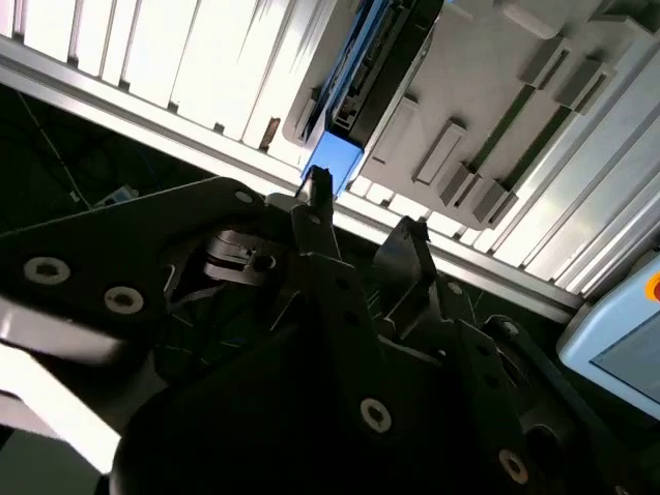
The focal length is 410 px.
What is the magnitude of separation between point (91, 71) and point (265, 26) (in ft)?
0.469

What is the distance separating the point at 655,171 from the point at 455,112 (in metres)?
0.197

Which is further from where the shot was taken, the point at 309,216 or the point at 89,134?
the point at 89,134

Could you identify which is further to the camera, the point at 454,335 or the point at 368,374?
the point at 454,335

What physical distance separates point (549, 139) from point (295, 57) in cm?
21.2

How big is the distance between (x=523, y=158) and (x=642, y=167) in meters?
0.116

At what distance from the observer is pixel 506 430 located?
0.244ft

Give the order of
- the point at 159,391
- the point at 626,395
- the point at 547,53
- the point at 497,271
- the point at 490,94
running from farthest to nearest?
the point at 626,395
the point at 497,271
the point at 490,94
the point at 547,53
the point at 159,391

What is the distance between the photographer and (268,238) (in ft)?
0.344

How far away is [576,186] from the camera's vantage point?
0.369m

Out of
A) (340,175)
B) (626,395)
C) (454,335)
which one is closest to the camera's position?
(454,335)

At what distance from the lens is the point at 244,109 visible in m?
0.335

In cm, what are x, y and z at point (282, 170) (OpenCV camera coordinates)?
(-4.2, -6.8, 36.2)

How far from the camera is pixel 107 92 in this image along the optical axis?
32.6 centimetres

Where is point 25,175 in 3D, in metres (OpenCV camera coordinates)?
(-0.931, -0.220, 1.232)

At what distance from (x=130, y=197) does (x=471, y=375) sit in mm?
1364

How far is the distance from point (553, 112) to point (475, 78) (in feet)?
0.239

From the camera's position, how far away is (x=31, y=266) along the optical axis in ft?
0.209

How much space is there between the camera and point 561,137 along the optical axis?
345 millimetres

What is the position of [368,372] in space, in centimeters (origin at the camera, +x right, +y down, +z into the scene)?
(0.7, 2.2, 7.2)

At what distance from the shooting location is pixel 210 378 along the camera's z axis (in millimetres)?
66

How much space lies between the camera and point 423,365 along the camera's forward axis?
0.292ft

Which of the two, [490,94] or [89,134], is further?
[89,134]
